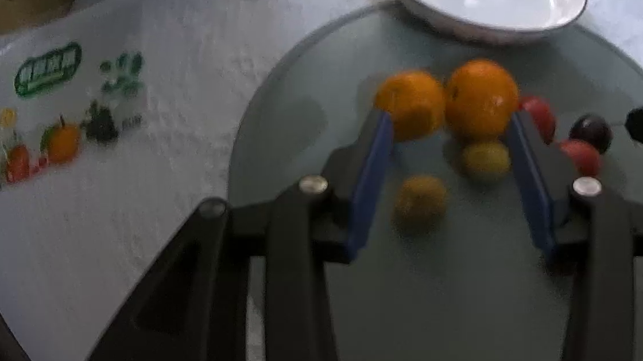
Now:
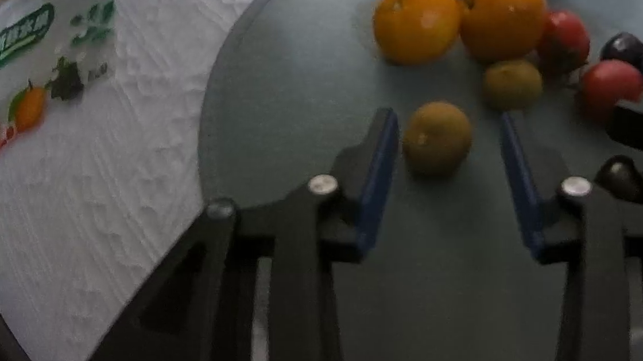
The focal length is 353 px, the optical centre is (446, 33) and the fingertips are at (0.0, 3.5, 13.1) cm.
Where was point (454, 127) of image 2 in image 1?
[436, 195]
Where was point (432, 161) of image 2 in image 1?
[416, 219]
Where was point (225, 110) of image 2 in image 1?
[250, 167]
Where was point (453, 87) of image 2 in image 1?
[438, 159]
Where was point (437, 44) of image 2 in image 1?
[424, 128]
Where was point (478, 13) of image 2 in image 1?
[460, 101]
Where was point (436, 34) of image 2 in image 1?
[424, 121]
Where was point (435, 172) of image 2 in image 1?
[419, 228]
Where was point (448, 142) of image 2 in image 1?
[430, 207]
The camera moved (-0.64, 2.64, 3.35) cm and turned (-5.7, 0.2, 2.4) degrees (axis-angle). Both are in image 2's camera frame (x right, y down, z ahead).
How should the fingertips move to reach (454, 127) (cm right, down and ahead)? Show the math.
Same point in image 1: (436, 195)
Lens distortion: too large to triangulate
Estimated depth ~ 12.3 cm
Right of the camera = (x - centre x) * depth / focal length = (454 - 446) * 12.3 / 353 = 0.3 cm
Down from the camera = (y - centre y) * depth / focal length = (127 - 33) * 12.3 / 353 = 3.3 cm
Offset = (right, down, depth) - fingertips = (0.3, 3.3, 12.3) - (0.0, 3.5, 13.1) = (0.3, -0.2, -0.8) cm
Between the fingers? yes
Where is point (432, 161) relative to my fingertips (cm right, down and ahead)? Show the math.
Same point in image 1: (416, 219)
Lens distortion: too large to triangulate
Estimated depth ~ 11.9 cm
Right of the camera ~ -0.5 cm
Down from the camera ~ 4.5 cm
Offset = (right, down, depth) - fingertips = (-0.5, 4.5, 11.9) - (0.0, 3.5, 13.1) = (-0.5, 1.0, -1.2) cm
Between the fingers? yes
